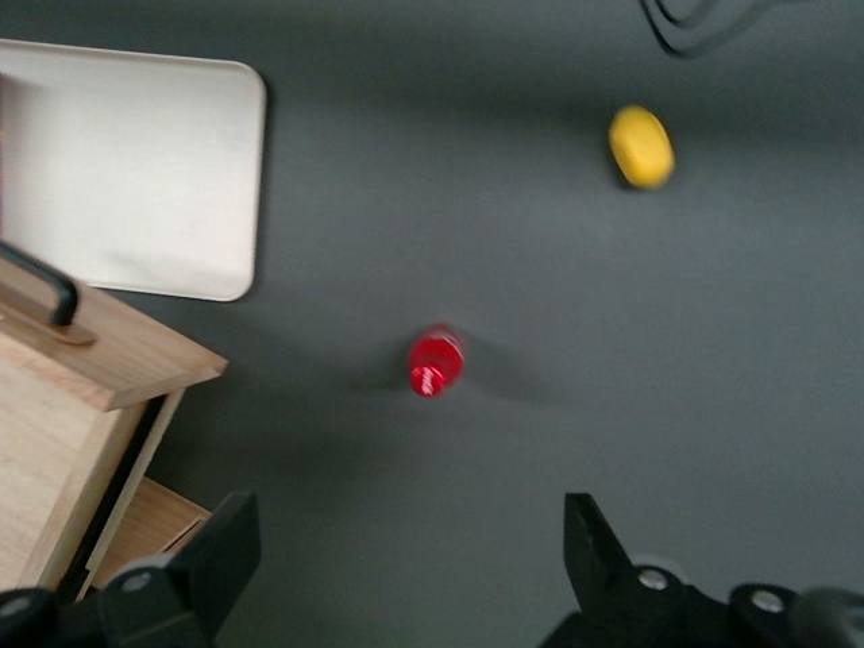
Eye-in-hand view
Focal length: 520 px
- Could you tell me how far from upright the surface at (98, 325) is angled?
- 4°
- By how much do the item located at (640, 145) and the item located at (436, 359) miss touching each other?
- 24.0 cm
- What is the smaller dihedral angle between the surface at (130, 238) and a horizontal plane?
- 1°
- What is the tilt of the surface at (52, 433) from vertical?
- 85°
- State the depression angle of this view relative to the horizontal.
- 82°
